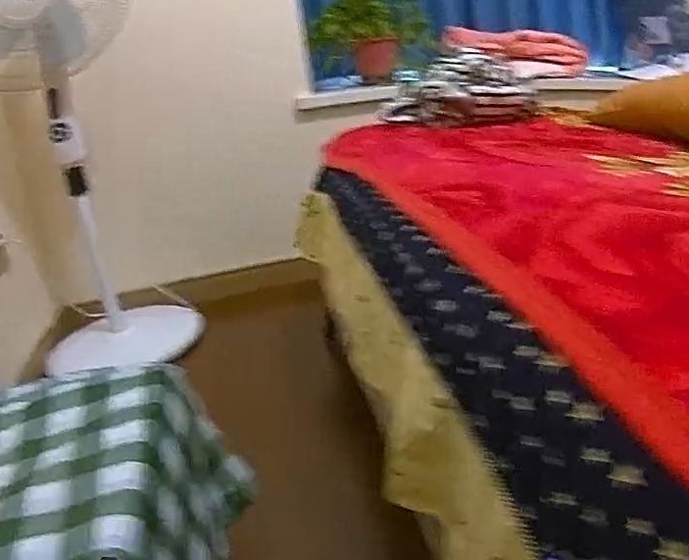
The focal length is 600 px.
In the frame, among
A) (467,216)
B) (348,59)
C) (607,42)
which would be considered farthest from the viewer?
(607,42)

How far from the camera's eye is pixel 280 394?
119.9 centimetres

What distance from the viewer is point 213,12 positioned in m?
1.390

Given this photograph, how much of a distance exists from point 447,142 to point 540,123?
24.9 centimetres

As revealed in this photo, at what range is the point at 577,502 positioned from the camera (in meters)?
0.243

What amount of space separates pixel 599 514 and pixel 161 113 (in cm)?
144.2

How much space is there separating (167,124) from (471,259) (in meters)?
1.248

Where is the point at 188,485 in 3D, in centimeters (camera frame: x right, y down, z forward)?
(-13.2, 16.9, 47.2)

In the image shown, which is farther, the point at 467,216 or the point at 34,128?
the point at 34,128

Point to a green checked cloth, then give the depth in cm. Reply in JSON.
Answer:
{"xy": [10, 475], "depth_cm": 41.8}

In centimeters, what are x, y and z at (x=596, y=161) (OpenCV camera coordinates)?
(26.9, -13.9, 60.9)

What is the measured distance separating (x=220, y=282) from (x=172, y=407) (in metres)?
1.136

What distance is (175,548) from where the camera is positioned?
39.1cm

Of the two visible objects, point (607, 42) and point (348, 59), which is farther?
point (607, 42)

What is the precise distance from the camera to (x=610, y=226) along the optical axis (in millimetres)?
374

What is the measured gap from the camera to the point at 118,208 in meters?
1.489

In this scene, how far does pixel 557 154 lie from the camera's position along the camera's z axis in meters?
0.635

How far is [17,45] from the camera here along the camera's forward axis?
106.3 centimetres
